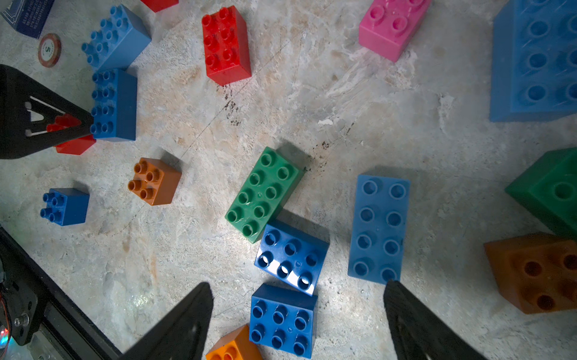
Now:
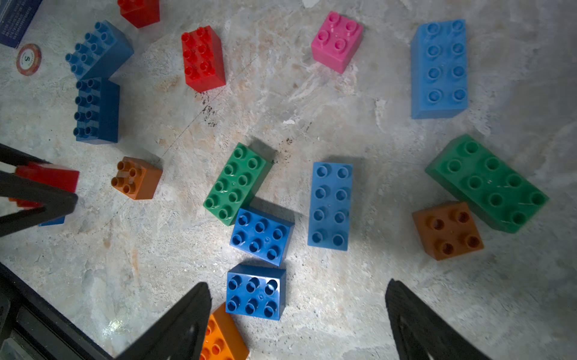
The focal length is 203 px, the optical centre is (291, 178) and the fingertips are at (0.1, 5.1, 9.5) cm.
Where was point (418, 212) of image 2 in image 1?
[494, 244]
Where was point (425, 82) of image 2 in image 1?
[521, 73]
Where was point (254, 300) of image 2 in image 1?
[281, 331]
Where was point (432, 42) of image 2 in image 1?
[537, 17]
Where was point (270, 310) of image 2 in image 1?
[301, 347]
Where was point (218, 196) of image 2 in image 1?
[242, 209]
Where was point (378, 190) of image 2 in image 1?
[438, 211]
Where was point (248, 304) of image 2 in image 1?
[275, 337]
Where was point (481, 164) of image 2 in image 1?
out of view
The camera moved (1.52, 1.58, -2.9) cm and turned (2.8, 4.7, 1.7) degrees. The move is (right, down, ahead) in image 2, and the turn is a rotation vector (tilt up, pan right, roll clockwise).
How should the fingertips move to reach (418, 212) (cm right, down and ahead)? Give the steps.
Match in image 1: (494, 244)
Lens distortion: small
Corrected for the turn = (494, 244) rotated by (-2.8, -4.7, -1.7) degrees = (468, 244)
Disparity in x = 468 - 418 = 50 px
Pixels from centre = 468 - 291 = 177 px
Depth = (focal length * move right - pixels from centre * move ahead) / disparity = (203 * 1.52 - 177 * (-2.9)) / 50 = (308.56 - (-513.3)) / 50 = 821.86 / 50 = 16.4 cm
Right of the camera: about 10.2 cm
Down from the camera: about 2.6 cm
Offset = (right, down, depth) - fingertips = (10.2, 2.6, 16.4) - (0.1, 5.1, 9.5) = (10.1, -2.5, 6.9) cm
Between the fingers? no
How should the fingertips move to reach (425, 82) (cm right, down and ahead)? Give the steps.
Match in image 1: (521, 73)
Lens distortion: small
Corrected for the turn = (521, 73) rotated by (-2.8, -4.7, -1.7) degrees = (479, 87)
Disparity in x = 479 - 425 = 54 px
Pixels from centre = 479 - 291 = 188 px
Depth = (focal length * move right - pixels from centre * move ahead) / disparity = (203 * 1.52 - 188 * (-2.9)) / 54 = (308.56 - (-545.2)) / 54 = 853.76 / 54 = 15.8 cm
Right of the camera: about 10.4 cm
Down from the camera: about -7.0 cm
Offset = (right, down, depth) - fingertips = (10.4, -7.0, 15.8) - (0.1, 5.1, 9.5) = (10.3, -12.1, 6.3) cm
Between the fingers? no
